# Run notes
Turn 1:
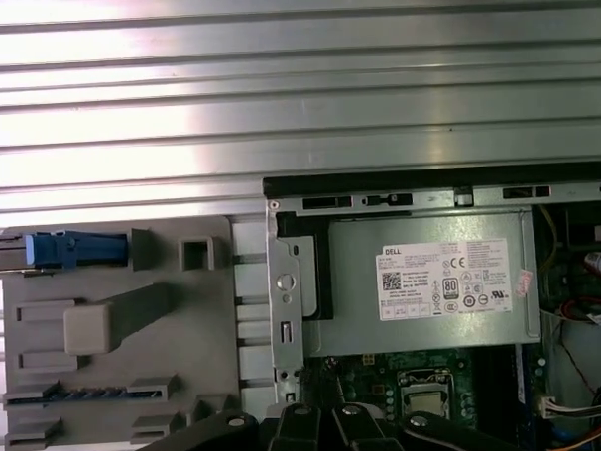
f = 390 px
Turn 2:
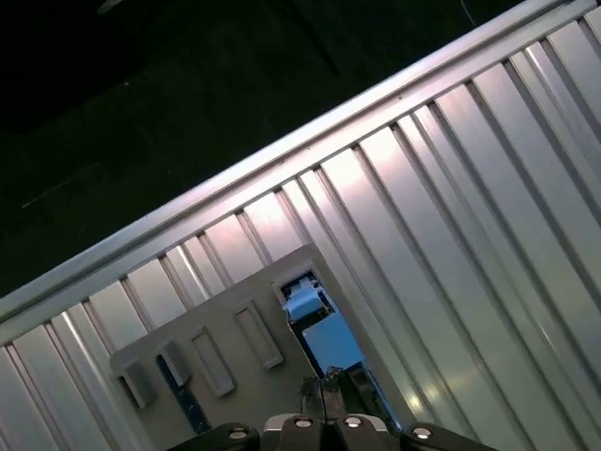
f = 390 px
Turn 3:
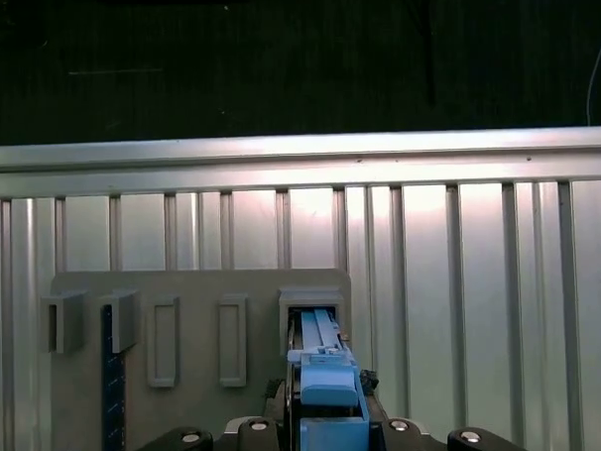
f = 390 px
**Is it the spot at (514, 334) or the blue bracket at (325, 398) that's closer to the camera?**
The blue bracket at (325, 398).

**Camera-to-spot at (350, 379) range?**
12.8 cm.

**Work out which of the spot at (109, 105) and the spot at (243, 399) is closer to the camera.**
The spot at (243, 399).

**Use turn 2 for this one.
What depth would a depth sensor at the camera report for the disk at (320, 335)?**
18.9 cm.

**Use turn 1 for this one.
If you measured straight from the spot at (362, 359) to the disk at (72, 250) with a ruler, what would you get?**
25.1 cm.

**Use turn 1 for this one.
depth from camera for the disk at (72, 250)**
24.8 cm.

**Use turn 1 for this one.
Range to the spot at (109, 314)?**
23.2 cm.

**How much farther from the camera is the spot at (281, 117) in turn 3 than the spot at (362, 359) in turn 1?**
72.6 cm.

